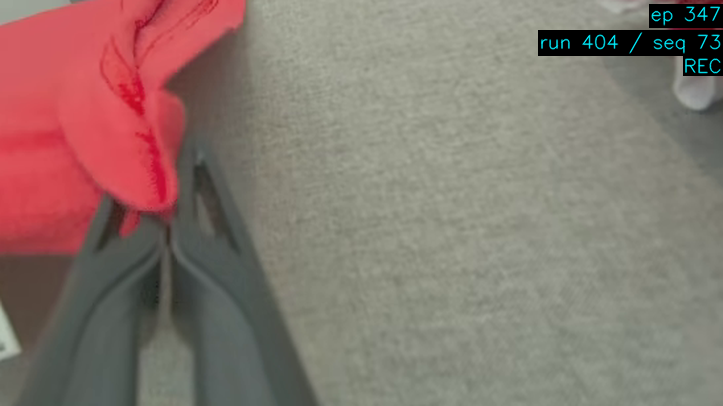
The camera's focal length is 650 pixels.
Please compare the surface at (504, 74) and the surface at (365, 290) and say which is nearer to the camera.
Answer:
surface at (365, 290)
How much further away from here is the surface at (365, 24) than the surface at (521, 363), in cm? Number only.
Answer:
8.1
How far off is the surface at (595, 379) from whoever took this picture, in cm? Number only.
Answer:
14.2
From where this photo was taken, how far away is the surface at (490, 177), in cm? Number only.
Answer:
17.4
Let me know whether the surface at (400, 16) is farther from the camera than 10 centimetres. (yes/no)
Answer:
yes
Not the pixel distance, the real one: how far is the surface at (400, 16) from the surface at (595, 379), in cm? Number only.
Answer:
13.0
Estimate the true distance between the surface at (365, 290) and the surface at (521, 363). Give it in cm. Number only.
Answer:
3.4
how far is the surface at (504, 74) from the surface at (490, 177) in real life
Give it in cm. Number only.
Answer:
3.9
